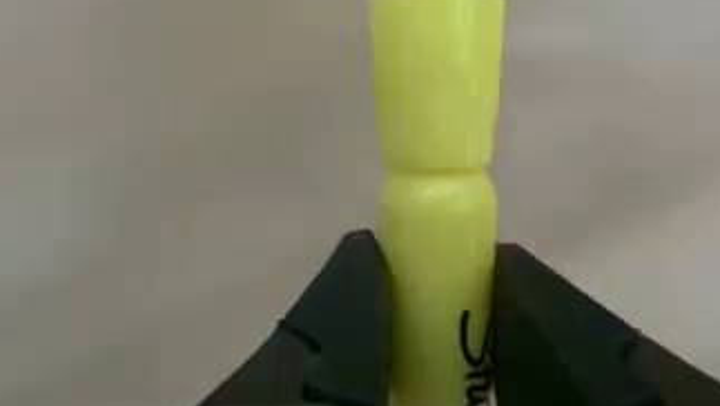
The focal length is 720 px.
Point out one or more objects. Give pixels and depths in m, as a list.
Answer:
- yellow marker (440, 74): 0.090 m

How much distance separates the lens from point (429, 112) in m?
0.091

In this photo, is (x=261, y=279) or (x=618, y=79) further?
(x=261, y=279)

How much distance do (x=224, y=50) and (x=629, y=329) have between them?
0.130 m

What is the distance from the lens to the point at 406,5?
0.088 metres

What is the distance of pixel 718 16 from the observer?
169 millimetres

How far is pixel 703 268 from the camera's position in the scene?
0.629ft

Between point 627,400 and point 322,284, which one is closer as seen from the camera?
point 627,400

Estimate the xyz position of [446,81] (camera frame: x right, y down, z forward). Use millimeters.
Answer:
(11, -15, 90)

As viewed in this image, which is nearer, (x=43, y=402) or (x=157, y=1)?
(x=157, y=1)

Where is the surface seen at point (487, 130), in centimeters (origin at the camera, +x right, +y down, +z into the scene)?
(1.7, -1.0, 9.5)

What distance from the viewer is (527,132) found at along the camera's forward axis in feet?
0.596

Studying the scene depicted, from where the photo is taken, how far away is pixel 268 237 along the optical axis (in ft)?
0.641

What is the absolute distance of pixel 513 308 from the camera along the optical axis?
85mm

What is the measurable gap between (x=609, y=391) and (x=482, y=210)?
3.4 centimetres

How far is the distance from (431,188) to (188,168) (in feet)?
0.366

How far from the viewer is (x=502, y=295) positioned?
0.089m
